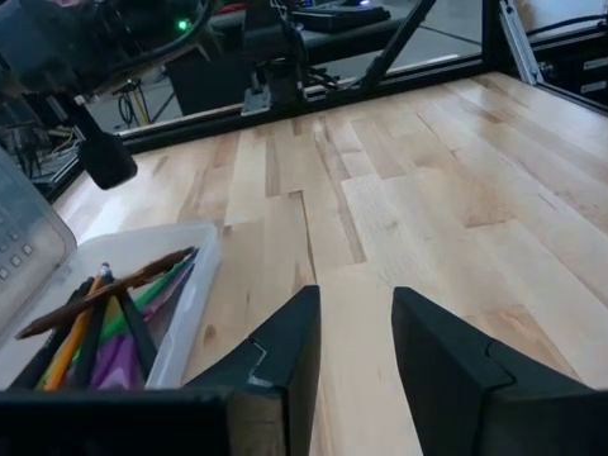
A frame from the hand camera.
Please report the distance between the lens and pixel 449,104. 594 millimeters, roughly.
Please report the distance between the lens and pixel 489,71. 683 millimeters, roughly.
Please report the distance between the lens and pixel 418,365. 84 millimeters, roughly.
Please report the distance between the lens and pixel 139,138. 724 millimeters, roughly.
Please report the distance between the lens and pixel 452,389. 67 millimeters, roughly.
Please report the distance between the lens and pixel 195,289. 316 millimeters, roughly.
